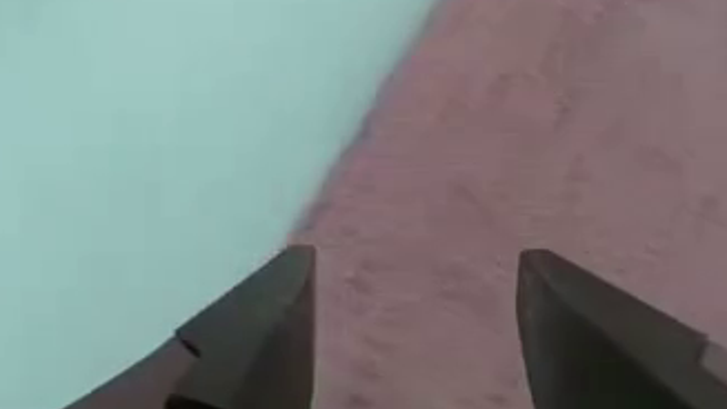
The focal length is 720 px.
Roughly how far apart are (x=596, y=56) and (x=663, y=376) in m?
0.22

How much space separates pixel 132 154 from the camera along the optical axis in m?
0.24

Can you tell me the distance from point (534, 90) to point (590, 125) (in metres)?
0.02

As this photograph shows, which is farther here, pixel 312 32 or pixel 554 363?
pixel 312 32

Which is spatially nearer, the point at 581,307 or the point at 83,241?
the point at 581,307

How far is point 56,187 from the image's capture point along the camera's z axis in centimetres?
22.8

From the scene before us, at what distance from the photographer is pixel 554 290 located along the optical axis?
9.0 cm

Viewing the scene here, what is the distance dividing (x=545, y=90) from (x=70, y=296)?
0.575 feet

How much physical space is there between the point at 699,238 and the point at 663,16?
0.332ft

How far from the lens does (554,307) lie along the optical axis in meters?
0.09

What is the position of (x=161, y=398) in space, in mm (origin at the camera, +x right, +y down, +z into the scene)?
(-17, 17, 62)

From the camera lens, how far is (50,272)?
0.21 meters

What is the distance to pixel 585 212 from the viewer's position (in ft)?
0.78

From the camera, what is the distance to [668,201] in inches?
9.44

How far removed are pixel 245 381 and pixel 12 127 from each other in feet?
0.68

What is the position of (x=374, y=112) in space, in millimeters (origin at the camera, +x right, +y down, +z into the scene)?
(4, -33, 255)

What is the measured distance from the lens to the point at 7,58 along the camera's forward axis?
0.829 ft

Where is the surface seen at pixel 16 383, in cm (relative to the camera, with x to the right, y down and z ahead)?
(-9.4, 4.8, 19.5)

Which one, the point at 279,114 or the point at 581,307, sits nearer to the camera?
the point at 581,307

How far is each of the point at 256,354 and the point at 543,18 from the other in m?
0.24

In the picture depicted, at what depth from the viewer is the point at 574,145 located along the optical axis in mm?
251
